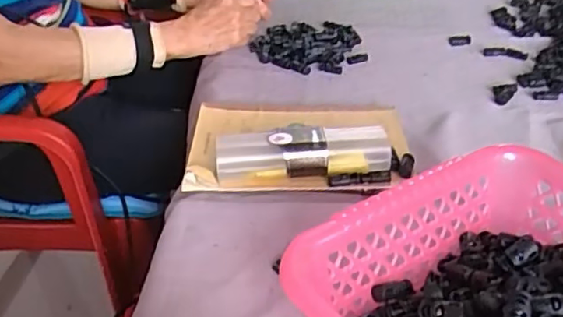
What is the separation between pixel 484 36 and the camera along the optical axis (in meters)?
0.823

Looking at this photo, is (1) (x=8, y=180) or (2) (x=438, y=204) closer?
(2) (x=438, y=204)

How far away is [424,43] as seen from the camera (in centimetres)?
81.4

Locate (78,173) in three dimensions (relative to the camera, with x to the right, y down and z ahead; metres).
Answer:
(-0.242, 0.017, 0.708)

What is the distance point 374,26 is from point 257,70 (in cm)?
21.8

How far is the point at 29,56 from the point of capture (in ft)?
2.181

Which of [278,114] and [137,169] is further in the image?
[137,169]

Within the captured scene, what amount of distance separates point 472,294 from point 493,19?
636mm

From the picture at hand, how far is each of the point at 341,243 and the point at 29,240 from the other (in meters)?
0.597

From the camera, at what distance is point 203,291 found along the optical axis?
0.409 meters

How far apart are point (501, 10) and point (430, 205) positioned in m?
0.631

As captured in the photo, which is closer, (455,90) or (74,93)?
(455,90)

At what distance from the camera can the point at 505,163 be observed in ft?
1.345

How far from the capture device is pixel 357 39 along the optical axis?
2.634 feet

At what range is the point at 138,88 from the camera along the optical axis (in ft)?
2.615

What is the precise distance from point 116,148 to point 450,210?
1.706 feet

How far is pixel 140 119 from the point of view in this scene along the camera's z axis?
80.1cm

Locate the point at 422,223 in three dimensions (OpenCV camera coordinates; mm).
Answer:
(92, 42, 386)

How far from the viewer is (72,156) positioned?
68.7 cm

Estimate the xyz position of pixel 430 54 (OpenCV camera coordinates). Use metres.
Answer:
(0.200, -0.140, 0.787)

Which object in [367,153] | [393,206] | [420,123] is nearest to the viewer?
[393,206]

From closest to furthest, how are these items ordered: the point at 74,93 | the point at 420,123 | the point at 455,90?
the point at 420,123 < the point at 455,90 < the point at 74,93

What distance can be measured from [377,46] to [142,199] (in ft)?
1.240
